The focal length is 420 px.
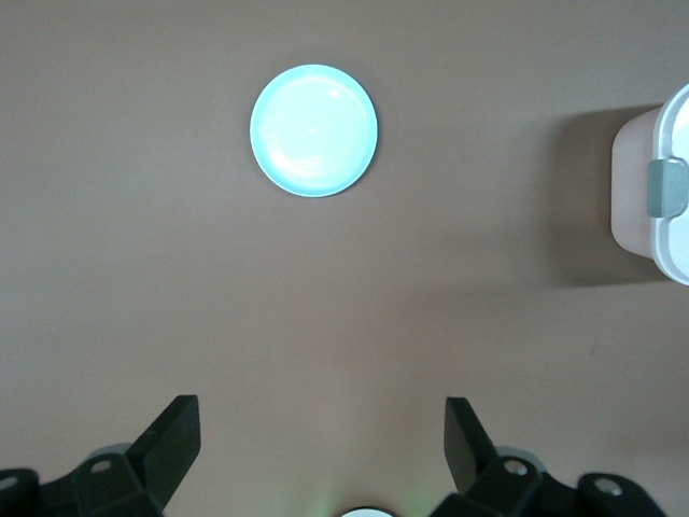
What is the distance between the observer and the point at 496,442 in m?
0.69

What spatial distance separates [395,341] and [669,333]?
0.42 m

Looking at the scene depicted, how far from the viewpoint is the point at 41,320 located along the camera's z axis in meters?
0.69

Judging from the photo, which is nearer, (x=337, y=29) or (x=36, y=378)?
(x=337, y=29)

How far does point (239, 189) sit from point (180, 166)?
0.10m

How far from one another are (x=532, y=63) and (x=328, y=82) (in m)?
0.29

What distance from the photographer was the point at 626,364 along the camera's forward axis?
656 millimetres

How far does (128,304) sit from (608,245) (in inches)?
29.92

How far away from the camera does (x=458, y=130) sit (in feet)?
2.00

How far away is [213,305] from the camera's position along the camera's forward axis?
0.67m

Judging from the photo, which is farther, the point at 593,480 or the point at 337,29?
the point at 337,29

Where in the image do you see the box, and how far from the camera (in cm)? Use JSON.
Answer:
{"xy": [658, 184], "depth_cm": 46.6}

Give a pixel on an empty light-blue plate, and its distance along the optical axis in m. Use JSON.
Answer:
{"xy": [313, 131], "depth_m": 0.613}

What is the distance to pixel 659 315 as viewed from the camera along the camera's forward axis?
0.64 meters

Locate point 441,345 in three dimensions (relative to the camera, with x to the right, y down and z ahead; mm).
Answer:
(150, 131, 664)

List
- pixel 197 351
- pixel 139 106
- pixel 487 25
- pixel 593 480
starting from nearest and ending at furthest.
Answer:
pixel 593 480
pixel 487 25
pixel 139 106
pixel 197 351

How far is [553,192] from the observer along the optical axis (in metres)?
0.62

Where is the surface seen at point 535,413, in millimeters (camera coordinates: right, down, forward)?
(306, 244, 676)

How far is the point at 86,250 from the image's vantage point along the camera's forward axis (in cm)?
66.5
